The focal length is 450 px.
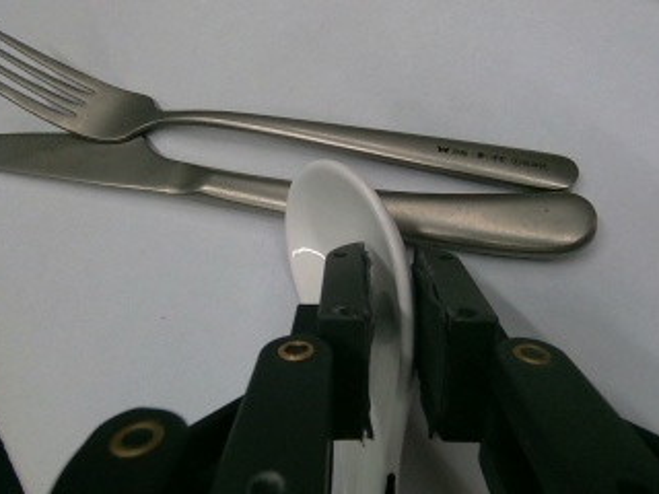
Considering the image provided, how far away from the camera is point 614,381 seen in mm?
99

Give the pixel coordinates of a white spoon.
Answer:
(344,210)

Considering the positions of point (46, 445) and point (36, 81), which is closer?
point (46, 445)

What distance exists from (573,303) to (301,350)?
74 millimetres

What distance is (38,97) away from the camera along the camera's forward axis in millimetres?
166

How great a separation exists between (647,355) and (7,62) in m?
0.234

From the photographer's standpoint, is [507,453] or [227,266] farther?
[227,266]

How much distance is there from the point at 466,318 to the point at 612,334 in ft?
0.189

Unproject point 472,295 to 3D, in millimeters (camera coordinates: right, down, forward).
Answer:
(24, 8, 76)

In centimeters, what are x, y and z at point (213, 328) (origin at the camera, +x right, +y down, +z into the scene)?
(-3.1, 2.2, 12.1)

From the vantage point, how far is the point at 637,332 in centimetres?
10.2

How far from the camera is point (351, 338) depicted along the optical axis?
0.070 m

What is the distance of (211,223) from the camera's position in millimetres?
133

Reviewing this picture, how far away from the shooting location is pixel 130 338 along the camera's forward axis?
124 millimetres

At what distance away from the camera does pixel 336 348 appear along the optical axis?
71mm

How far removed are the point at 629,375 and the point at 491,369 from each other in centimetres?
5.6

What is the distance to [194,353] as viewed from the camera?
0.390 ft

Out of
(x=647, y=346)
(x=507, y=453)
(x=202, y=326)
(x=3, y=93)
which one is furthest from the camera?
(x=3, y=93)

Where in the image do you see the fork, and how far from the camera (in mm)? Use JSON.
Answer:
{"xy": [248, 122], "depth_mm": 141}
